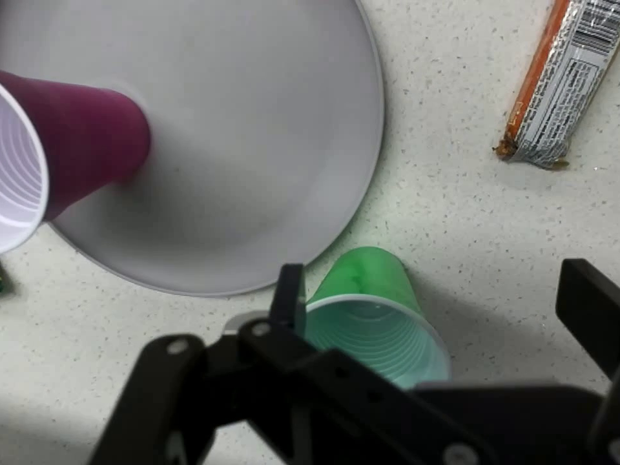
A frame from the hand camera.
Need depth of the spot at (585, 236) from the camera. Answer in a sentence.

It's 30.9 cm away.

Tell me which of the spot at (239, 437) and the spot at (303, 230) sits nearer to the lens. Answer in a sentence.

The spot at (303, 230) is nearer.

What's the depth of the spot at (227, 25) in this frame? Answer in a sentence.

The depth is 30.3 cm.

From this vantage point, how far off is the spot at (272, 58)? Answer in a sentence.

I'd estimate 30.4 cm.

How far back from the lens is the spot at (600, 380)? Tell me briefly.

Estimated at 34.0 cm.

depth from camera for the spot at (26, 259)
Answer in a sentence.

I'd say 38.6 cm.

